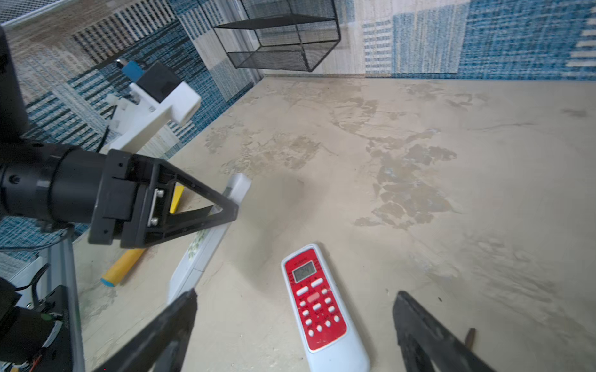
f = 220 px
What's the depth of point (449, 103) in this frame? Tell me briefly. 37.6 cm from the camera.
Checking: how far is the red remote at (337, 356) from my camera right now? Tell me briefly. 20.2 cm or so.
Distance of point (156, 118) from the lens? Tell me briefly. Roughly 18.5 cm from the viewpoint.
